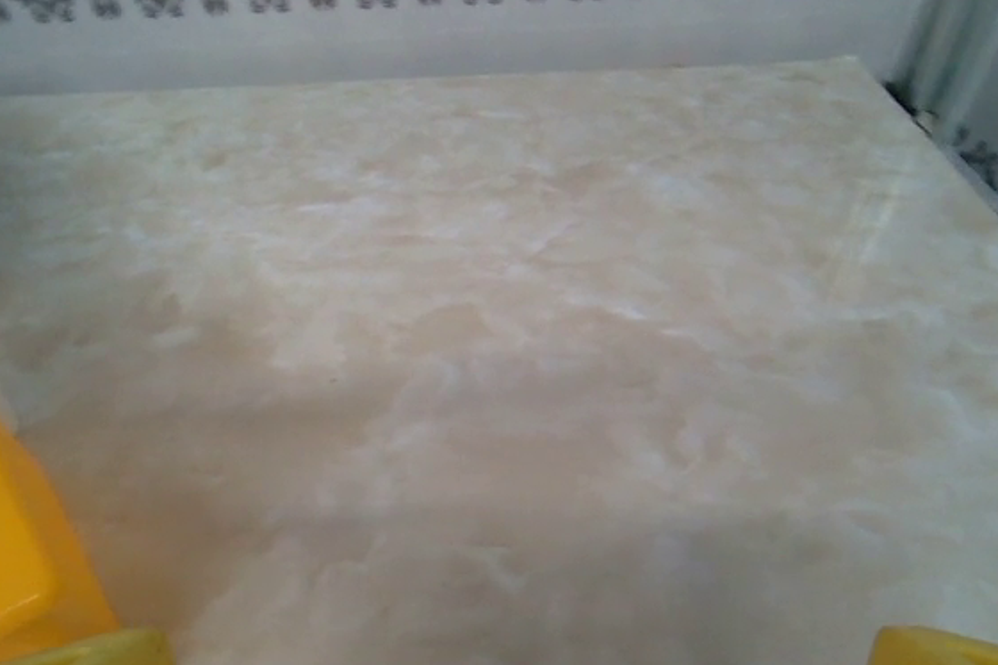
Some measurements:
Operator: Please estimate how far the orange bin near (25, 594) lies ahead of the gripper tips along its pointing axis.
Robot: Close to 2.5 cm.
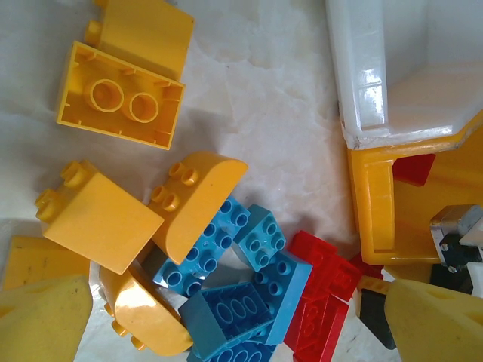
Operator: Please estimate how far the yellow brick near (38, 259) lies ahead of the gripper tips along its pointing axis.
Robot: Close to 2.9 cm.
